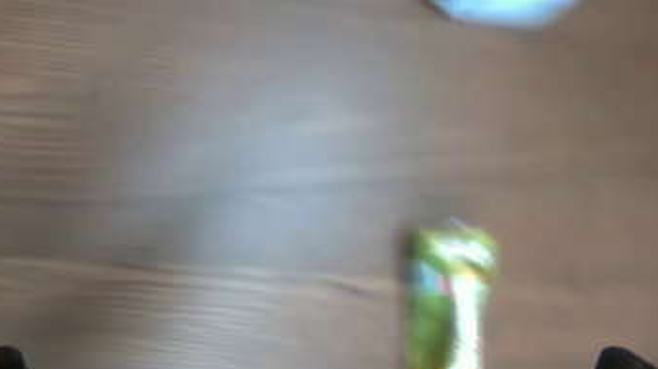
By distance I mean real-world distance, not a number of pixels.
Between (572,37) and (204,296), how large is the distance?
1.226ft

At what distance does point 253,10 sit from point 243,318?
0.750 ft

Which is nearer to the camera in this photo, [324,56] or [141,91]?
[141,91]

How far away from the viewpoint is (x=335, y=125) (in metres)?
0.48

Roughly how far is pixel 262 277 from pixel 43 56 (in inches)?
8.69

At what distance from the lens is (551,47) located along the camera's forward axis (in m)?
0.53

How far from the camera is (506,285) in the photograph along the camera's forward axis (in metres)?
0.51

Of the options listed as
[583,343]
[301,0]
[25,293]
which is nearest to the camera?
[25,293]

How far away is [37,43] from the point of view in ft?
1.39

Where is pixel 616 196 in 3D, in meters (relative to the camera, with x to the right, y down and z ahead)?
(0.243, 0.010, 0.542)

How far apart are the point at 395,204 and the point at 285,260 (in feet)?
0.31

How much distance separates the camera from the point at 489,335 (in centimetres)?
50.3

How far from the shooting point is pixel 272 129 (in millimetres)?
465

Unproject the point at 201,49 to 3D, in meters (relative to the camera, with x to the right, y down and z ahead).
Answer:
(-0.095, -0.100, 0.454)

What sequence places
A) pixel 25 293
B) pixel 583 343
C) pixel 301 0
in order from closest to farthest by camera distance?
1. pixel 25 293
2. pixel 301 0
3. pixel 583 343

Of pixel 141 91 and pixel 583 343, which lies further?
pixel 583 343

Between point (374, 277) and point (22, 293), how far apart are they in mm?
250

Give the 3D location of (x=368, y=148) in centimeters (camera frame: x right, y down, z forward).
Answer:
(3.0, -2.8, 48.5)

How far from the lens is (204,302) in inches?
17.53

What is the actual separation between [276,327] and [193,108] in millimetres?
171

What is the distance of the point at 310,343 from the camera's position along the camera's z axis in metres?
0.46

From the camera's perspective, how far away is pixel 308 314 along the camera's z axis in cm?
46.5

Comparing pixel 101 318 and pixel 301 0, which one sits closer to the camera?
pixel 101 318
